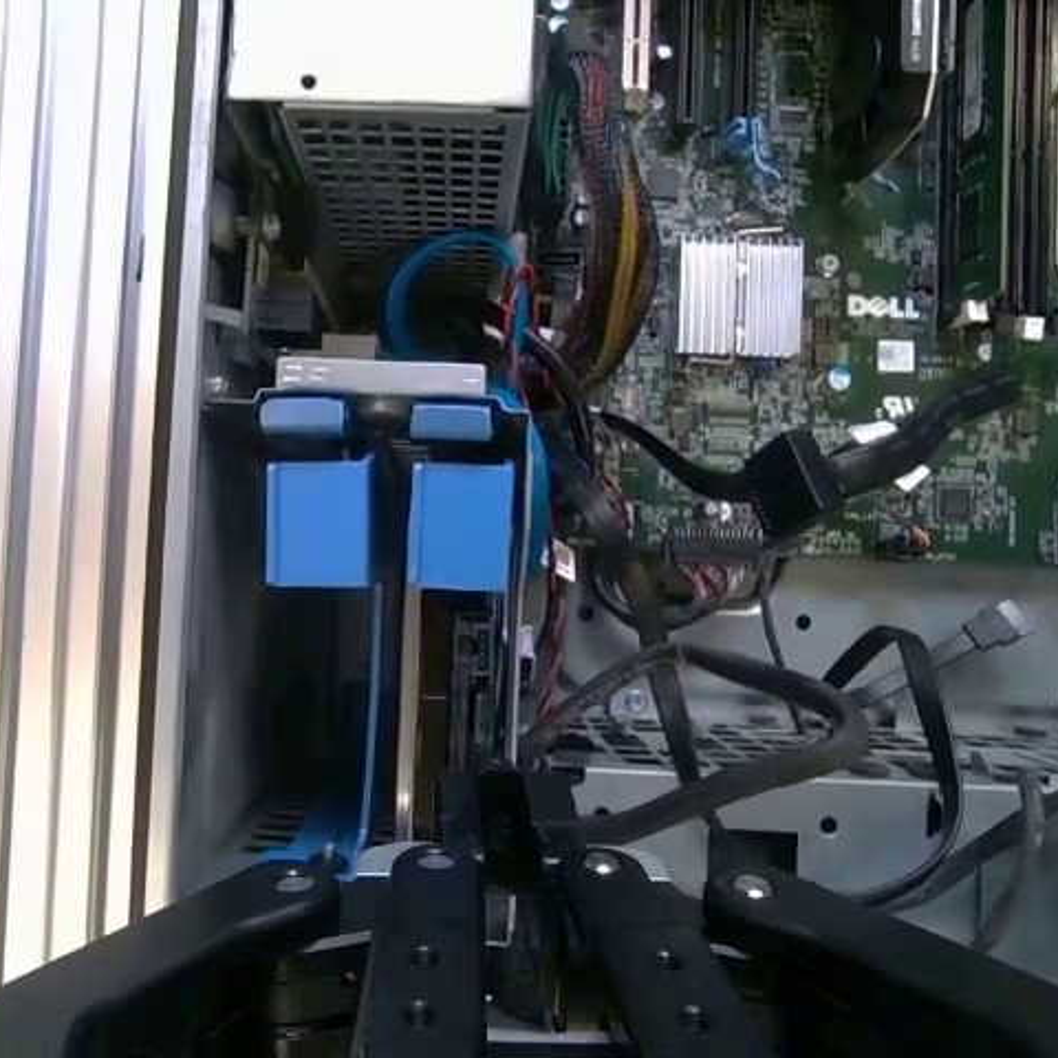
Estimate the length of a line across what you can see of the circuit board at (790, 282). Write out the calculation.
Physical size ~ 21.9 cm
Opposite edges: (638, 121), (1055, 561)
Apparent size = sqrt((1055 - 638)**2 + (561 - 121)**2) = 606 px
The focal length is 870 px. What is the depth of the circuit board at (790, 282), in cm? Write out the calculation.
Depth = focal length * physical size / apparent size = 870 * 21.9 / 606 = 31.4 cm
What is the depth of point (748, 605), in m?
0.32
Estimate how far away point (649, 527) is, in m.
0.31
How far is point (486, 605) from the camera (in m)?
0.18
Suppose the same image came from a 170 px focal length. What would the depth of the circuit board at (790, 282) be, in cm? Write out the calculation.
Depth = focal length * physical size / apparent size = 170 * 21.9 / 606 = 6.1 cm
